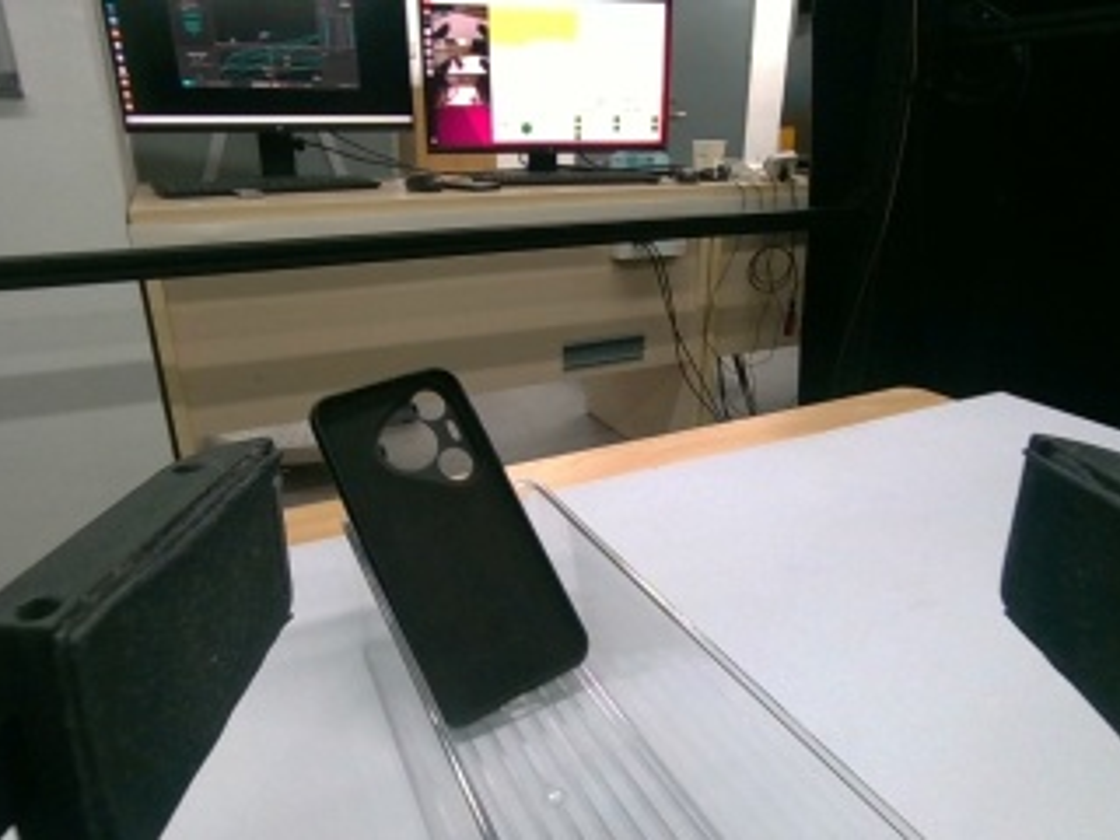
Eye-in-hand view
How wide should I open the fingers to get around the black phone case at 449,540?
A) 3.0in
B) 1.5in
A
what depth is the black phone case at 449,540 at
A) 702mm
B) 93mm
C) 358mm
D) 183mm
C
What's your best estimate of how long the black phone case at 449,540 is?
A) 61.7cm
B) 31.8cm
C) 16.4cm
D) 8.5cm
C
